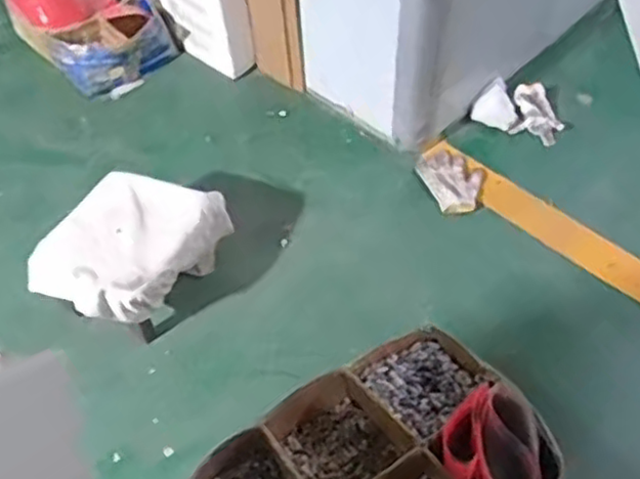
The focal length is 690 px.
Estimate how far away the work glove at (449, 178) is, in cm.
162.1
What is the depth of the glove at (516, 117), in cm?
174.7
